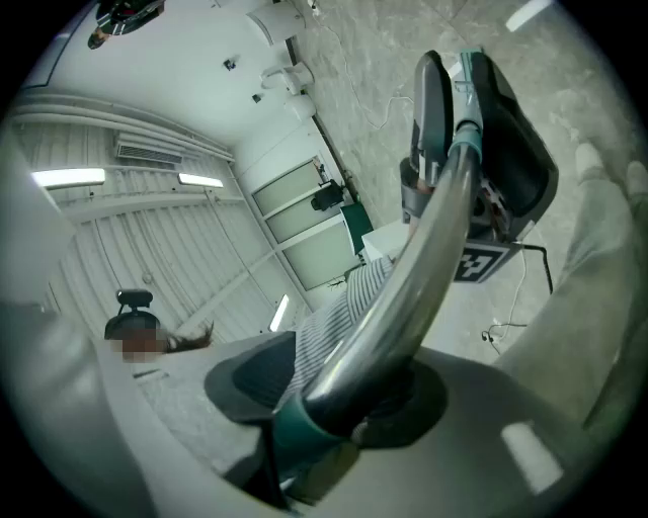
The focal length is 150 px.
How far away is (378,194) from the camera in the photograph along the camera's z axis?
2.266m

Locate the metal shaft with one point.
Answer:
[404, 292]

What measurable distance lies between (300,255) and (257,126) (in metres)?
3.880

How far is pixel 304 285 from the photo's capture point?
477.6cm

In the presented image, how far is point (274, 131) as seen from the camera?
3.271 meters

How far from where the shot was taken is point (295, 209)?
13.531ft

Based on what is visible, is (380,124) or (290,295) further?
(290,295)

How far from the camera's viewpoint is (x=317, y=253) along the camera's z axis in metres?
4.414

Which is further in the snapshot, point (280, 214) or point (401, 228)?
point (280, 214)

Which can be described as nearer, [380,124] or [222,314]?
[380,124]

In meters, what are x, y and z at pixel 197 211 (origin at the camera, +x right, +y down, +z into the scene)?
(-2.435, -0.896, 2.360)

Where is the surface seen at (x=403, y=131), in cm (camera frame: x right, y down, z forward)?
(59.6, -98.0, 89.3)

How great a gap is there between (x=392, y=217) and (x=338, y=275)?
271.8 cm

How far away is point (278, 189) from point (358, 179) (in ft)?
7.529

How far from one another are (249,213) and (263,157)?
1.638m

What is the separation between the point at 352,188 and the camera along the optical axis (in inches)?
138.42

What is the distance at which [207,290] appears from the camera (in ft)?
6.814

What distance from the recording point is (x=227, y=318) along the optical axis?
2.238 m
